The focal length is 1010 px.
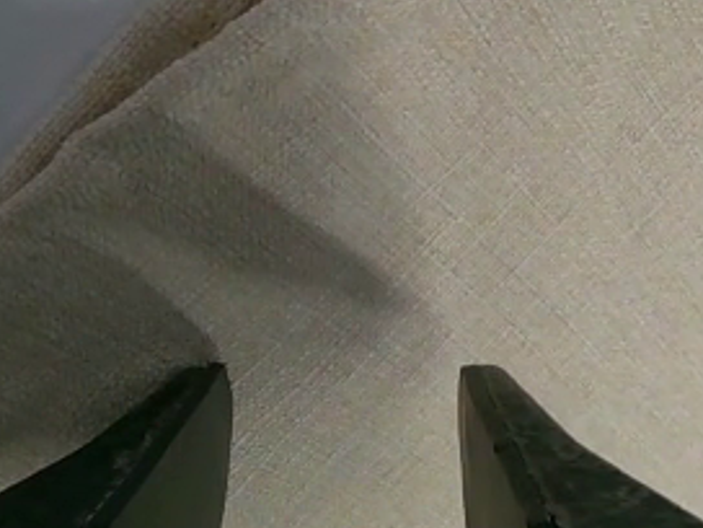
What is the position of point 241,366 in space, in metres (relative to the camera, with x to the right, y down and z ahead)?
(-0.017, 0.016, 0.155)

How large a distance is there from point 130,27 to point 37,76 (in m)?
0.01

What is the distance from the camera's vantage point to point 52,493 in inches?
3.75

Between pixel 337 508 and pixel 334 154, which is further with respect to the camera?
pixel 337 508

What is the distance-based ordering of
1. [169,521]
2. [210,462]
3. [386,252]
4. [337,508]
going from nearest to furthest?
1. [169,521]
2. [210,462]
3. [386,252]
4. [337,508]

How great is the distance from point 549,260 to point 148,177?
0.234 feet

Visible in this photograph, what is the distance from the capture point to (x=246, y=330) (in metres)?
0.15

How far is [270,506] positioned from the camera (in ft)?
0.56

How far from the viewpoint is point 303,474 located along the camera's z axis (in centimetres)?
17.2

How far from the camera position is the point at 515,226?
0.16m

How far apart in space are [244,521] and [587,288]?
0.07 meters

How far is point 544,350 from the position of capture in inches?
7.12

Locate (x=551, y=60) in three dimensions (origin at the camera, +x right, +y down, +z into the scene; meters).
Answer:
(0.030, -0.030, 0.151)

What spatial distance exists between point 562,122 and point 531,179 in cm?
1.0

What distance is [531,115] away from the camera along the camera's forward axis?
0.506 feet

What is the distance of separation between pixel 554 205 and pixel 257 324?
0.05m

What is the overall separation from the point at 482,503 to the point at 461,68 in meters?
0.07

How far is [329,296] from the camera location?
15.5 cm

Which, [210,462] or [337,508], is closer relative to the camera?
[210,462]

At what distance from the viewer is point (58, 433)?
148mm

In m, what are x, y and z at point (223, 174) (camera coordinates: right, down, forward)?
(-0.017, -0.012, 0.138)

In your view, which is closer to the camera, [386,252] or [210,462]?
[210,462]

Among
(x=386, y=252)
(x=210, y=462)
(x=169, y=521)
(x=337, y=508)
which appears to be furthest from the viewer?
(x=337, y=508)
